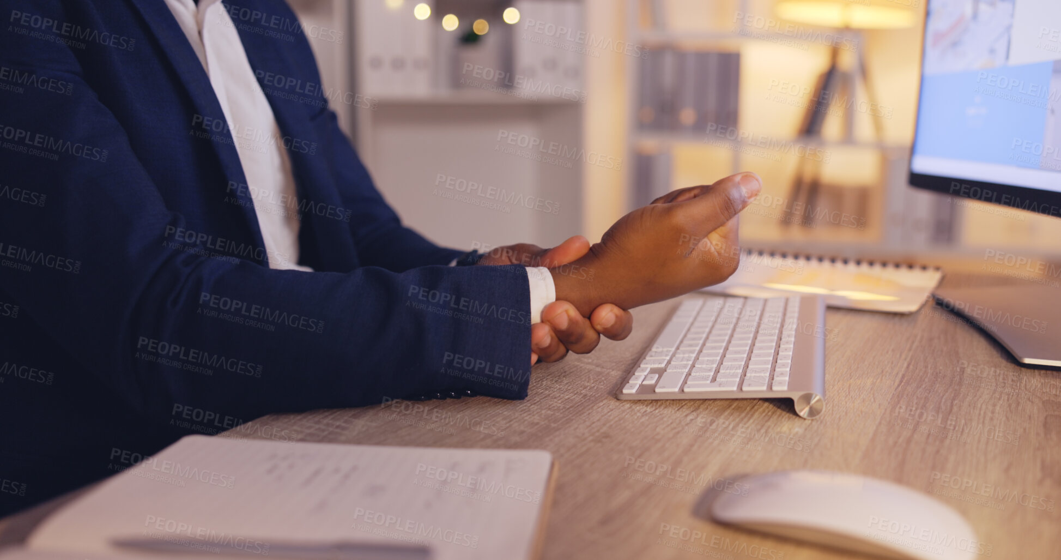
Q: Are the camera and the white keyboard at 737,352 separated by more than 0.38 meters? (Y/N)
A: Y
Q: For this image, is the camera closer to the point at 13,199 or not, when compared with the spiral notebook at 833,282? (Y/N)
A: Y
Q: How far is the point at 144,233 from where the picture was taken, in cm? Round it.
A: 64 centimeters
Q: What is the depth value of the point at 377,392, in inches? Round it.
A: 24 inches
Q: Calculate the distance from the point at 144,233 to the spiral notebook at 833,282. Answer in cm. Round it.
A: 58 centimeters
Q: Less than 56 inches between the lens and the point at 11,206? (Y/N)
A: Y
